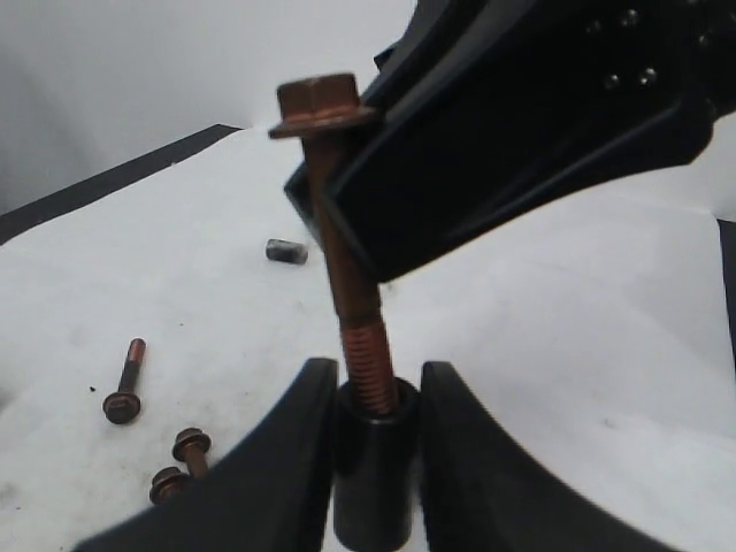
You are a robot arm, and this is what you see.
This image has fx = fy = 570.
Input: the camera and the sleeve at pixel [370, 484] more than 0.2 meters apart?
Output: no
Input: How far away from the viewer does the bolt at pixel [343, 277] sit (meters)? Leave out the unit.
Output: 0.099
Input: the depth at the spot at pixel [321, 230] (meters)? Leave out the unit.
Output: 0.099
Input: Please report the distance between the lens and the spot at pixel [477, 81]. Give it in meters. Leave out the unit.
Output: 0.090
Input: Which one is deeper in the image, the spot at pixel [424, 389] or the spot at pixel [108, 357]?
Output: spot at pixel [108, 357]
Input: Which one's further back, the spot at pixel [71, 223] or the spot at pixel [564, 418]?
Output: spot at pixel [71, 223]
Input: How far off is the spot at pixel [583, 27] from whoever took this picture (meters)? Leave out the unit.
Output: 0.092
